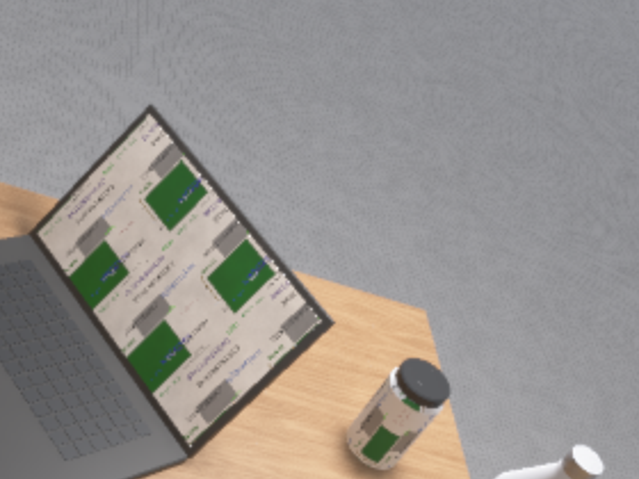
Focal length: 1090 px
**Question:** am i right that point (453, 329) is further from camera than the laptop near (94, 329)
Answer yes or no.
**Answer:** Yes

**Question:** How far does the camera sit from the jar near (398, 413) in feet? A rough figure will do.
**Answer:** 4 feet

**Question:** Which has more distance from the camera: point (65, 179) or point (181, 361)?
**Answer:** Point (65, 179)

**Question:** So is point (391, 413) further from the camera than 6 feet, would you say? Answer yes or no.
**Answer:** No

